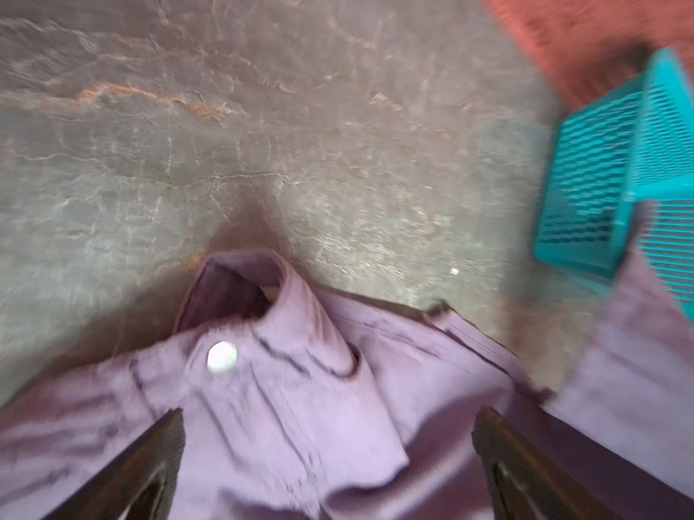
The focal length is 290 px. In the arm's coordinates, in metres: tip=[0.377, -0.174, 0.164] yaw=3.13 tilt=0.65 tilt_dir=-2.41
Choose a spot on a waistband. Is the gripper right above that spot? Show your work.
Waistband: pixel (231, 287)
Spot straight below the gripper: (266, 352)
Gap right in the picture ≈ -0.005 m
Gap up in the picture ≈ 0.024 m
Picture right, in the arm's axes = (cos(yaw), sin(yaw)) = (cos(3.13), sin(3.13)) = (-1.000, 0.012)
Picture up, in the arm's axes = (-sin(yaw), cos(yaw)) = (-0.012, -1.000)
Move = gap right × picture right + gap up × picture up = -0.005 × (-1.000, 0.012) + 0.024 × (-0.012, -1.000) = (0.005, -0.024) m
Goal = tip + move = (0.377, -0.174) + (0.005, -0.024) = (0.382, -0.198) m
Distance to move = √(0.005² + (-0.024)²) = 0.025 m
Lined up (within 0.02 m)? 0.025 ≥ 0.02, so no
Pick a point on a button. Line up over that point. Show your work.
Button: pixel (222, 357)
Spot straight below the gripper: (266, 352)
Gap right in the picture ≈ -0.019 m
Gap up in the picture ≈ -0.005 m
Picture right, in the arm's axes = (cos(yaw), sin(yaw)) = (cos(3.13), sin(3.13)) = (-1.000, 0.012)
Picture up, in the arm's axes = (-sin(yaw), cos(yaw)) = (-0.012, -1.000)
Move = gap right × picture right + gap up × picture up = -0.019 × (-1.000, 0.012) + (-0.005) × (-0.012, -1.000) = (0.019, 0.005) m
Goal = tip + move = (0.377, -0.174) + (0.019, 0.005) = (0.396, -0.169) m
Distance to move = √(0.019² + 0.005²) = 0.01965 m
Lined up before moving (within 0.02 m)? 0.01965 < 0.02, so yes
